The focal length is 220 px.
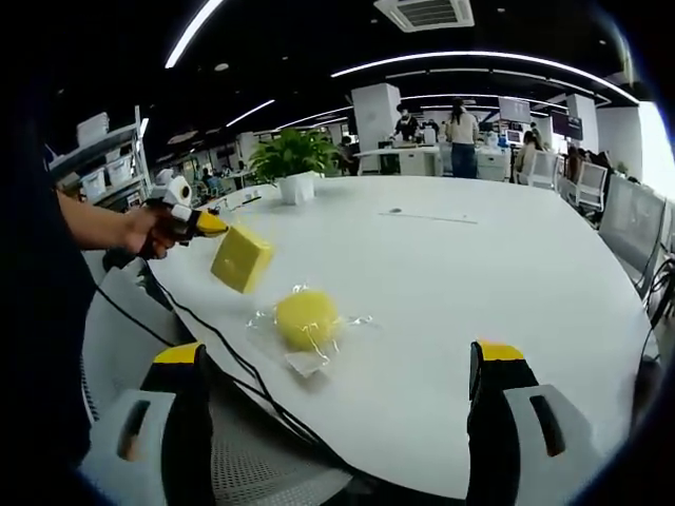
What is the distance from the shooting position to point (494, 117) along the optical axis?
16.168 ft

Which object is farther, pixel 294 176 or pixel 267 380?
pixel 294 176

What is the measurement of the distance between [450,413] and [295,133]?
92.4 cm

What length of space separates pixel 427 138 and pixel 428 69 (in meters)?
1.823

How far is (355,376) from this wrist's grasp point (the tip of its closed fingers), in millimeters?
123

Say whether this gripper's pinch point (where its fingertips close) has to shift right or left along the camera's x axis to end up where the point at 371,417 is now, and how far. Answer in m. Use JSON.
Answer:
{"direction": "right", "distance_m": 0.020}

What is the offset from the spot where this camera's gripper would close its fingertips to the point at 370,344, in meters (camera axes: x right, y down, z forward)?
(0.028, 0.062, 0.126)

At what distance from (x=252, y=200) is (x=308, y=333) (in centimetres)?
111.0

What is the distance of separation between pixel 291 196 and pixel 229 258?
2.137ft

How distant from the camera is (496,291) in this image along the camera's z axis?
27.9 centimetres

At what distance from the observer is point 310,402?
0.633ft

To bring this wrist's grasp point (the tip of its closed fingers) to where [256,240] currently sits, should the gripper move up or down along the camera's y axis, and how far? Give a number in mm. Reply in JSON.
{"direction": "up", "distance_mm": 67}

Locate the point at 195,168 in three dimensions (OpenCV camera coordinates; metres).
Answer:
(-4.119, -2.331, 5.113)

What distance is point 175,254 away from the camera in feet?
2.185

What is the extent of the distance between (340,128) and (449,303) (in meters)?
6.353

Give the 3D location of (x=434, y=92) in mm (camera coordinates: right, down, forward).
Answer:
(2745, -4542, 4806)

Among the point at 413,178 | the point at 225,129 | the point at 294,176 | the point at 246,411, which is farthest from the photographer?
the point at 225,129

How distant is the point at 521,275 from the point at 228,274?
0.480 meters

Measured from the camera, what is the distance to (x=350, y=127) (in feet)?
17.975

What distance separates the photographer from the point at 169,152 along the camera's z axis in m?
4.582

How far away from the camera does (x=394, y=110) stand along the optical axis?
15.904 ft

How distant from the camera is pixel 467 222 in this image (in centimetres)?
50.5

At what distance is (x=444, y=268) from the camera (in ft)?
1.184

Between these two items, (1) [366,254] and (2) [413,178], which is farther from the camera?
(2) [413,178]

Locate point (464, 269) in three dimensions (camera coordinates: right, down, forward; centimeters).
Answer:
(22.1, 3.6, 34.6)

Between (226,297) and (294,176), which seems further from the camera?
(294,176)

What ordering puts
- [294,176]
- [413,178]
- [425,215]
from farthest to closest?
1. [413,178]
2. [294,176]
3. [425,215]
